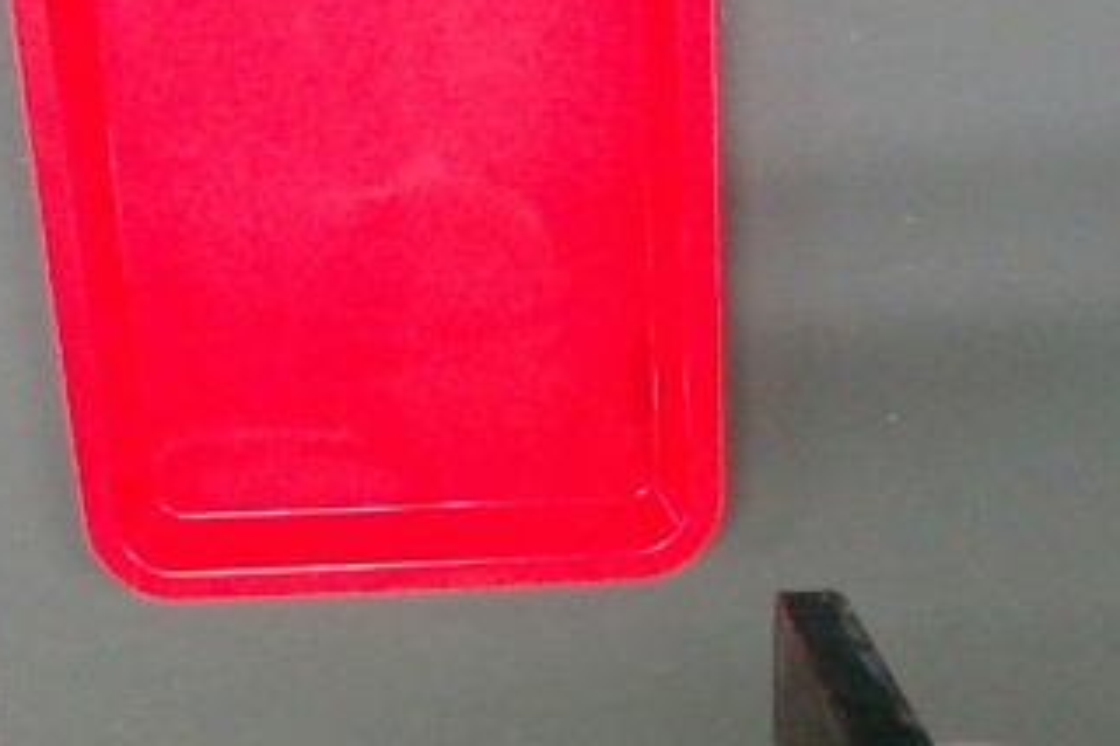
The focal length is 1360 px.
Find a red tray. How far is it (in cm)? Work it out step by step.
Pixel: (369, 26)
Opposite edges: (41, 198), (715, 156)
Size in the image = √((715 - 41)² + (198 - 156)²) = 675 px
True size ≈ 26.5 cm
Depth = focal length × true size / size in the image = 1360 × 26.5 / 675 = 53.4 cm
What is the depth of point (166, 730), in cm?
61.8
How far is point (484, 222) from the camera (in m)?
0.56
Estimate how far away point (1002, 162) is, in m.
0.55
